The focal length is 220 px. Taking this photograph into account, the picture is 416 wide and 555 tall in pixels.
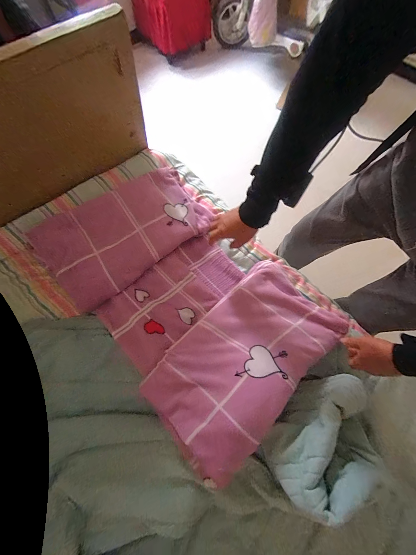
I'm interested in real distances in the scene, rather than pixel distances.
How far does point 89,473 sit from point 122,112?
37.25 inches

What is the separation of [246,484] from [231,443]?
5.74 inches

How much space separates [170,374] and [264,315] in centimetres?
27.2

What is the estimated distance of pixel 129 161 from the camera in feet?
2.512

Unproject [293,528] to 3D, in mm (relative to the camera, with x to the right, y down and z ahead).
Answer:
(179, 526, 456)

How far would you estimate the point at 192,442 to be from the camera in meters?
0.428

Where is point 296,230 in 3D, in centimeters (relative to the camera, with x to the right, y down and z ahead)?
(28.6, -15.3, 70.6)

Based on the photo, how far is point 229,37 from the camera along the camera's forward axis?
186.3 cm

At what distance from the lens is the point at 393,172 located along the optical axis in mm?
454

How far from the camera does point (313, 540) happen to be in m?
0.460

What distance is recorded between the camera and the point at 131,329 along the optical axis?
0.584m

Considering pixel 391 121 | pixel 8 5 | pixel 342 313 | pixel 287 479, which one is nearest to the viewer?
pixel 287 479

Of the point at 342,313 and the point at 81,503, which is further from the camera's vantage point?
the point at 342,313

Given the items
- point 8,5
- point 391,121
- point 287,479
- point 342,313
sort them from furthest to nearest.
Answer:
point 8,5
point 342,313
point 391,121
point 287,479

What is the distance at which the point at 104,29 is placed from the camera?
0.469 m

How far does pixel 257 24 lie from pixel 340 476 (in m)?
2.507

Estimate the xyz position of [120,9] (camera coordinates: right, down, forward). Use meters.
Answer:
(-0.191, -0.580, 0.472)

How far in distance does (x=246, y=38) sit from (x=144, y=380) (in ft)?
9.145

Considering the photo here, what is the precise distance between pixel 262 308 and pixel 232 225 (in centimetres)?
23.3

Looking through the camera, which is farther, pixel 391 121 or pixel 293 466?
pixel 391 121

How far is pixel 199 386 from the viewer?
18.81 inches

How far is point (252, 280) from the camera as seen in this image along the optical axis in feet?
1.999
